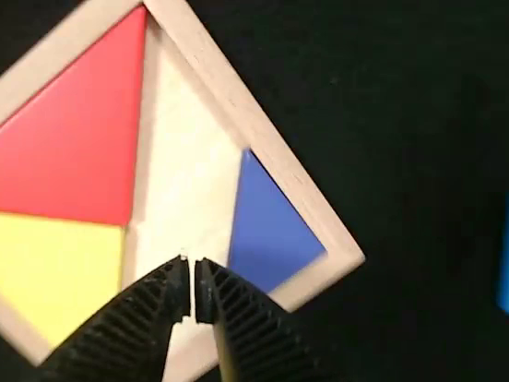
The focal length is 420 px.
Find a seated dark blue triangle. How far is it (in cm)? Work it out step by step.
Location: (271, 227)
Endpoints: (230, 243), (288, 200)
Size in the image = √((288 - 230)² + (243 - 200)²) = 72 px
True size ≈ 2.6 cm
Depth = focal length · true size / size in the image = 420 · 2.6 / 72 = 15.2 cm
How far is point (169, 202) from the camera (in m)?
0.15
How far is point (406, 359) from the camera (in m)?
0.18
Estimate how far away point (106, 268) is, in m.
0.15
